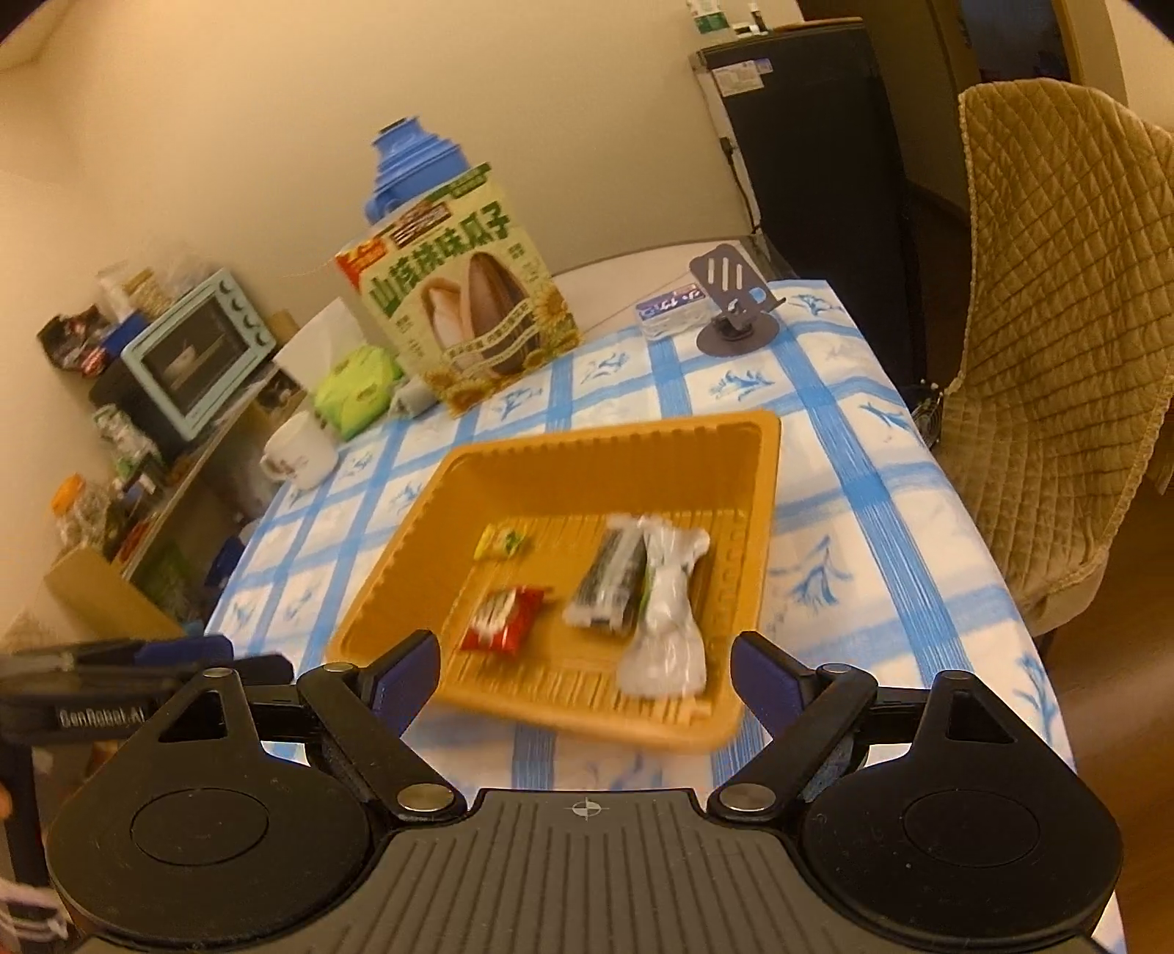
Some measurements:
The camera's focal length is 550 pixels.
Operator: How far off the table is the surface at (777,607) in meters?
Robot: 0.00 metres
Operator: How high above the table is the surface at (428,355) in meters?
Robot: 0.09 metres
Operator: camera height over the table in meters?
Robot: 0.28 metres
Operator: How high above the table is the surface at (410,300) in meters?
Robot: 0.16 metres
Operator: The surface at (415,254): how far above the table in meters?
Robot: 0.20 metres
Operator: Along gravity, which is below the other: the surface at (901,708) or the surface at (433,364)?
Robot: the surface at (433,364)
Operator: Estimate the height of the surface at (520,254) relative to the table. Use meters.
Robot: 0.14 metres
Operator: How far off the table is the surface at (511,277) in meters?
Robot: 0.12 metres
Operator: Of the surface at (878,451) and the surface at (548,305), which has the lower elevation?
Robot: the surface at (878,451)
